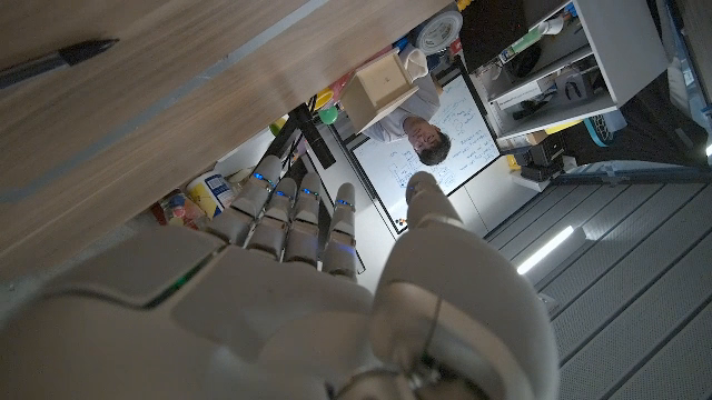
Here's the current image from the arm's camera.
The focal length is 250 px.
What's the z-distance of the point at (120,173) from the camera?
Roughly 31.2 cm.
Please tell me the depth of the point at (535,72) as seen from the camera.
Close to 205.7 cm.
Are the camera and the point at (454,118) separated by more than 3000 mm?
no
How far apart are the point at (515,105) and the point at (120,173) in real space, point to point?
I get 283.2 cm.
